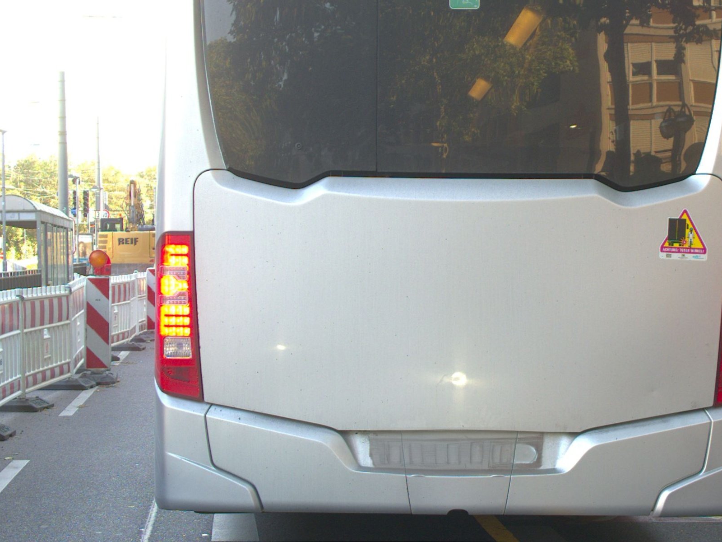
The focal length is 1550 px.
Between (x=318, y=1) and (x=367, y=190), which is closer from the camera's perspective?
(x=318, y=1)

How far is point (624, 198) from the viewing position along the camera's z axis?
6.24m

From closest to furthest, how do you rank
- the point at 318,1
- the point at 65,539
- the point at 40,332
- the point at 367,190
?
the point at 318,1
the point at 367,190
the point at 65,539
the point at 40,332

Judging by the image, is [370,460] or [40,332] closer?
[370,460]

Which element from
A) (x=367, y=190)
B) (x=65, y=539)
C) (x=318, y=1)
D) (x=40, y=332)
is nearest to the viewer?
(x=318, y=1)

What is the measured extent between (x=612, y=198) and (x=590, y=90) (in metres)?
0.44

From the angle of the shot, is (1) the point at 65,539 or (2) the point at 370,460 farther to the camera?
(1) the point at 65,539

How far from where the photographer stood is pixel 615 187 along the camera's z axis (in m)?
6.22

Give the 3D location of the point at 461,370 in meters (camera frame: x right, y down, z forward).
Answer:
(0.40, 0.40, 6.19)

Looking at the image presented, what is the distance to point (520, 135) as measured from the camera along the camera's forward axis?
6134mm

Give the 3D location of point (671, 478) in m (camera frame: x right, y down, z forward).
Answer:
(1.25, 0.83, 6.23)

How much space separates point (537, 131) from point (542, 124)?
7 centimetres

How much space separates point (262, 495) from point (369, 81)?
1711 mm

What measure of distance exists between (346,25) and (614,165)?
1214mm

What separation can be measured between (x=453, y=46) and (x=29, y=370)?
29.0 ft

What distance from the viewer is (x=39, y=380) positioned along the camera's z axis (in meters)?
14.5

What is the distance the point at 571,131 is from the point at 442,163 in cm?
53

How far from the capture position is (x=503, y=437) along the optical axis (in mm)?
6252

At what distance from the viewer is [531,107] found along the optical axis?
619 centimetres

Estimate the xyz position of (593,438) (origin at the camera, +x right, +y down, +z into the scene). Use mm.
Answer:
(933, 666, 6203)

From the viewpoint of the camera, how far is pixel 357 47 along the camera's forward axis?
244 inches

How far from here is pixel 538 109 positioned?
6179mm

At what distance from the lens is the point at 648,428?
6.21 m
